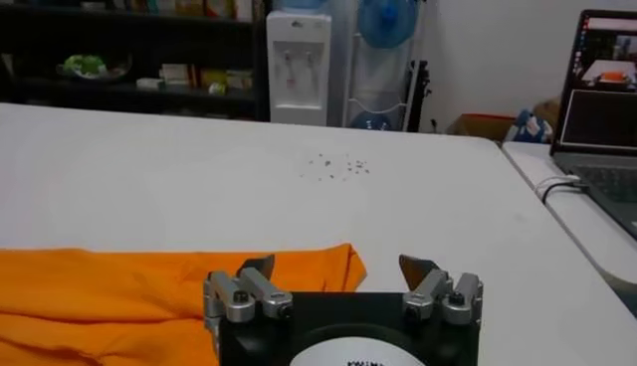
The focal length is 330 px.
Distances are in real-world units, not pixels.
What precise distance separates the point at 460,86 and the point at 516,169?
1510mm

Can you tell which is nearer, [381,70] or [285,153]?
[285,153]

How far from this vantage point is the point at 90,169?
1.713ft

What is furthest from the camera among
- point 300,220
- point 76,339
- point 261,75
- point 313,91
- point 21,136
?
point 261,75

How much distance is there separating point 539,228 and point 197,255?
0.449 m

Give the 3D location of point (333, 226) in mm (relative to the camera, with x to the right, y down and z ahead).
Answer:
(15, 52, 436)

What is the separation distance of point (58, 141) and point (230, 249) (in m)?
0.450

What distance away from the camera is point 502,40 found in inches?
69.22

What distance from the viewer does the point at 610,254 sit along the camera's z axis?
411mm

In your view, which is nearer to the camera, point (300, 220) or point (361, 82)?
point (300, 220)

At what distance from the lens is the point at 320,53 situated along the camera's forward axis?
5.008ft

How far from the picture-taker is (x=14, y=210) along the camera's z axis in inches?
17.14

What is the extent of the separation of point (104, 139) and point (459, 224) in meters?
0.627

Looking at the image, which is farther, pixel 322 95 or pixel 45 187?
pixel 322 95

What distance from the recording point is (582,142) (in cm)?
59.6

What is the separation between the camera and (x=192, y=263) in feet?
1.213

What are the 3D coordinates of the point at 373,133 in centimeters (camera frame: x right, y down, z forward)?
(10.5, -10.8, 67.4)

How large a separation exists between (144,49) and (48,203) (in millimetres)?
1791

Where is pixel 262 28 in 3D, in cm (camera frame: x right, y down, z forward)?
(-30.0, -79.1, 164.1)

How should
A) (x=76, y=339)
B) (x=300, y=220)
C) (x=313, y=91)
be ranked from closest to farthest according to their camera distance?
(x=76, y=339)
(x=300, y=220)
(x=313, y=91)

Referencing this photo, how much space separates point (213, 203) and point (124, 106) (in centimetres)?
194.6

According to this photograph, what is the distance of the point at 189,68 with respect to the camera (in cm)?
185.9

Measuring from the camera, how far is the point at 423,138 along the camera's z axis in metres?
0.665
